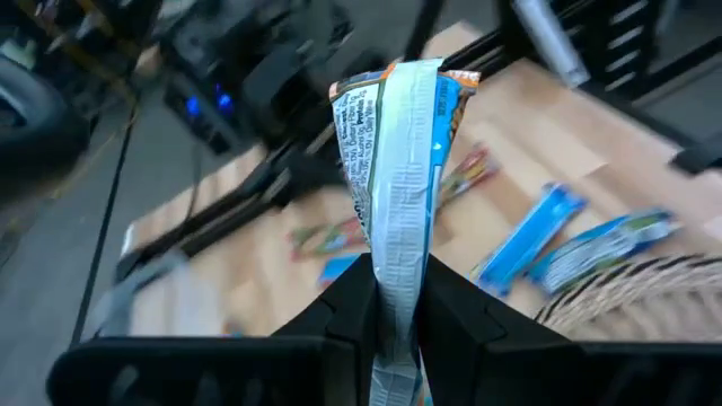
Prompt: Is pixel (513, 285) or pixel (689, 291) the nearer one?
Response: pixel (689, 291)

Prompt: Which is farther away in this picture, pixel (553, 217) or pixel (551, 117)?
Response: pixel (551, 117)

Prompt: What distance separates pixel (689, 291) from pixel (551, 117) (m)?
Response: approx. 0.265 m

Prompt: Could you estimate how far pixel (600, 124) is from the camera (m)?
Response: approx. 0.433 m

Prompt: Could you estimate how far pixel (122, 196) is from the camera (m)?
Response: approx. 2.780 m

Prompt: How far do you reckon pixel (553, 217) is from pixel (122, 196) (m)?
Response: approx. 3.163 m

Prompt: Give the depth of pixel (361, 113) relative to the camera. Give it in m.
Response: approx. 0.094 m

